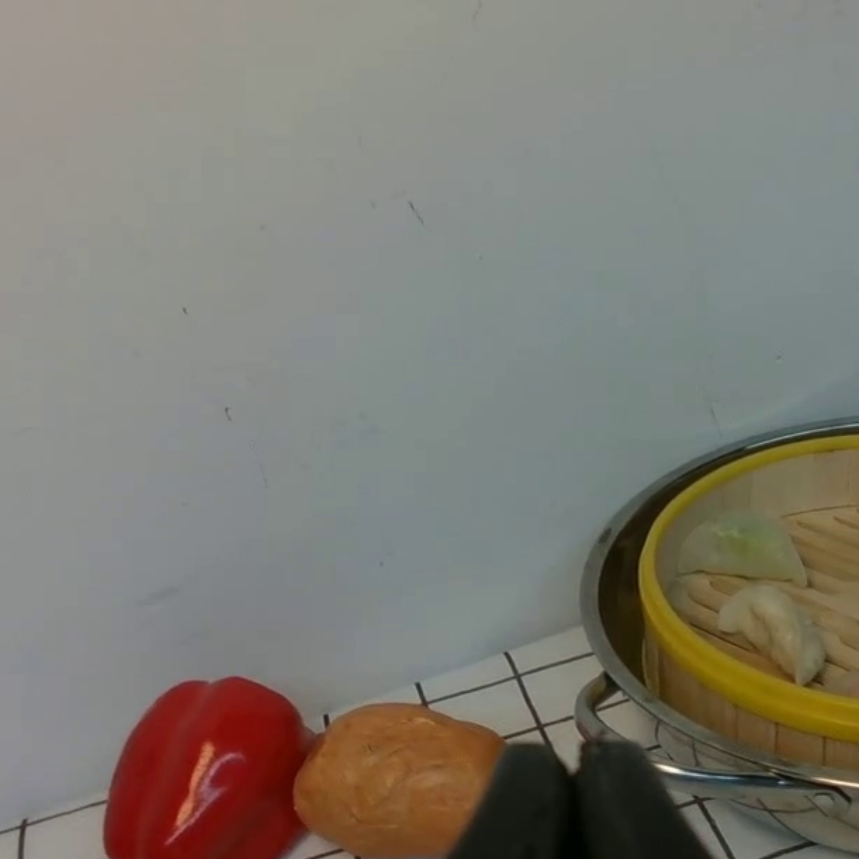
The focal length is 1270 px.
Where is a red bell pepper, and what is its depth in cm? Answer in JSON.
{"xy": [197, 824], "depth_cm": 51.1}
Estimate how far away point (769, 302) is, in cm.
62.6
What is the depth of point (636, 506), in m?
0.60
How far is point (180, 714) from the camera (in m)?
0.53
